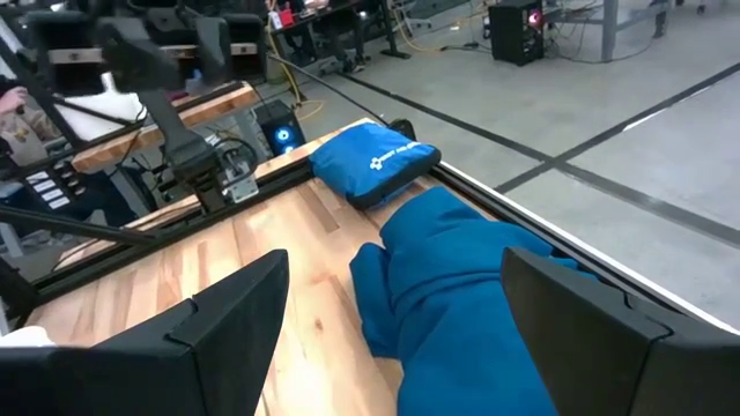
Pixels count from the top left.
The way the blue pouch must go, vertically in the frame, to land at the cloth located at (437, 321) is down.
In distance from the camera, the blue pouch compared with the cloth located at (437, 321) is farther.
